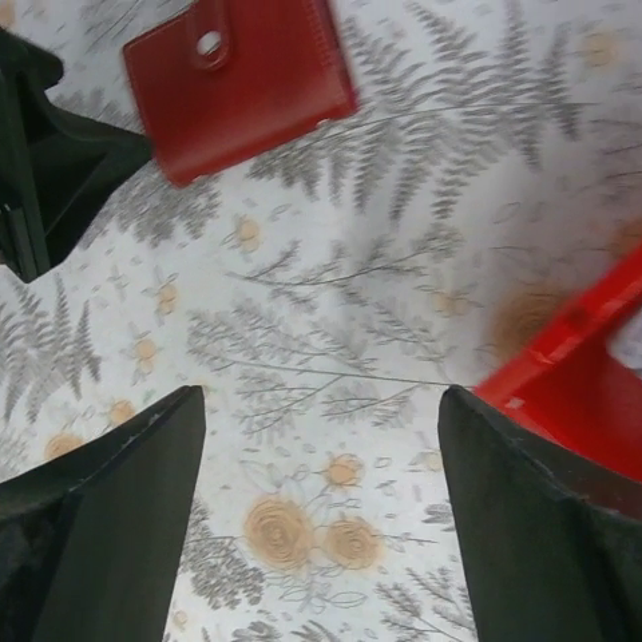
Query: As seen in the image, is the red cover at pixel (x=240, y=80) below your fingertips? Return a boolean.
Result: false
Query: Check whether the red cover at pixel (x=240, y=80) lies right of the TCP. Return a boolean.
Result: false
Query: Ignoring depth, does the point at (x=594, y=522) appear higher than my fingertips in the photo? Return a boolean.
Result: false
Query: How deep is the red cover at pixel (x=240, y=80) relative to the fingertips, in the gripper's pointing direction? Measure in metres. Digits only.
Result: 0.18
